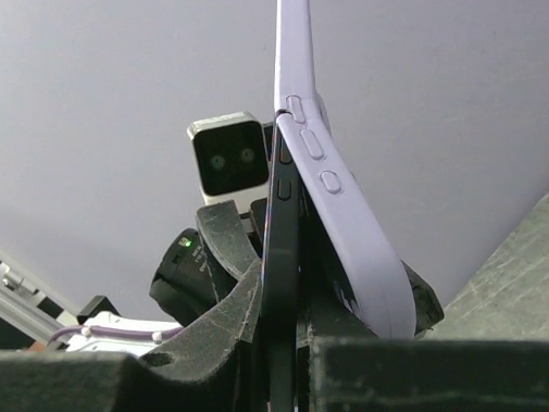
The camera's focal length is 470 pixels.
Prompt: I'd like the distance from the camera to the case at pixel 341,224.
Response: 10.0 centimeters

Prompt: If I'm looking through this camera, how far away is the point at 112,154?
Response: 75.4 centimeters

Prompt: Which one is closer up, the point at 57,220 or the point at 410,49?
Response: the point at 410,49

Prompt: What depth would a depth sensor at the camera report for the point at 121,388?
Response: 3.3 centimeters

Prompt: farther from camera: the point at 401,175 or the point at 250,221?
Response: the point at 401,175

Prompt: Find the depth of the point at 125,120.
Response: 74.0 centimeters

